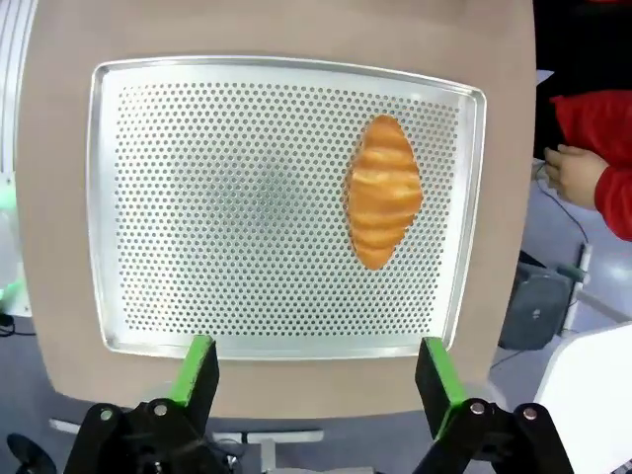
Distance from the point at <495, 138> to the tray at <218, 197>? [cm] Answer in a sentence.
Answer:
The tray at <218, 197> and the point at <495, 138> sit about 30.5 cm from each other.
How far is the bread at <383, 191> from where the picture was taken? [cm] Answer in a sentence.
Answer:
The range from the camera to the bread at <383, 191> is 30.7 cm.
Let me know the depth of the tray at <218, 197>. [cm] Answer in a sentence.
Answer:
From where the picture was taken, the tray at <218, 197> is about 33.4 cm away.
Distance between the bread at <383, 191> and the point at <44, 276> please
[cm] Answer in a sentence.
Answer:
Between the bread at <383, 191> and the point at <44, 276>, the distance is 38.2 cm.
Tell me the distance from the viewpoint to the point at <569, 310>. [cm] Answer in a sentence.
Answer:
The distance between the lens and the point at <569, 310> is 149.9 cm.
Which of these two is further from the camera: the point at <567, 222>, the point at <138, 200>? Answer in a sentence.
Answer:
In terms of distance to the camera, between the point at <567, 222> and the point at <138, 200> the larger belongs to the point at <567, 222>.
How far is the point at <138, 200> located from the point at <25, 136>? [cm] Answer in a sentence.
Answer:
The vector from the point at <138, 200> to the point at <25, 136> has a length of 16.7 cm.
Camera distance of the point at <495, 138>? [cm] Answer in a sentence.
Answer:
Along the camera's viewing axis, the point at <495, 138> is 35.6 cm out.
